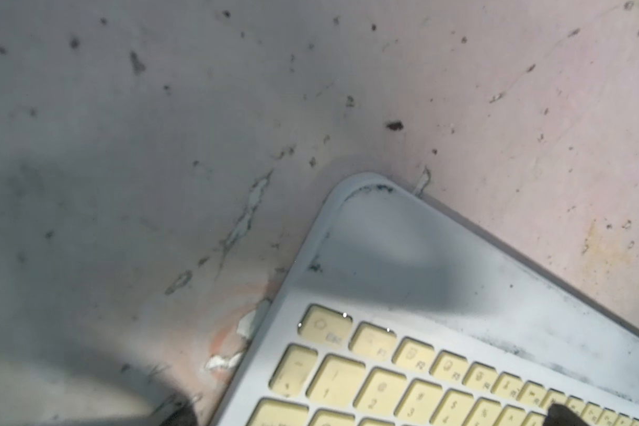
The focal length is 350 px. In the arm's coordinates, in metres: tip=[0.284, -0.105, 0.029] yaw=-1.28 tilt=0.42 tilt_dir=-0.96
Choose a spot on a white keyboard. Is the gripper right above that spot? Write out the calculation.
White keyboard: at (376, 406)
Spot straight below the gripper: (351, 368)
Error right in the image ≈ 0.009 m
Error up in the image ≈ -0.018 m
Image right, in the arm's axes = (cos(yaw), sin(yaw)) = (cos(-1.28), sin(-1.28)) = (0.287, -0.958)
Image up, in the arm's axes = (-sin(yaw), cos(yaw)) = (0.958, 0.287)
Move = error right * image right + error up * image up = 0.009 * (0.287, -0.958) + (-0.018) * (0.958, 0.287) = (-0.015, -0.014) m
New position = tip + move = (0.284, -0.105) + (-0.015, -0.014) = (0.269, -0.119) m
Length of the move = sqrt((-0.015)^2 + (-0.014)^2) = 0.021 m
Lined up (within 0.02 m)? 0.021 >= 0.02, so no
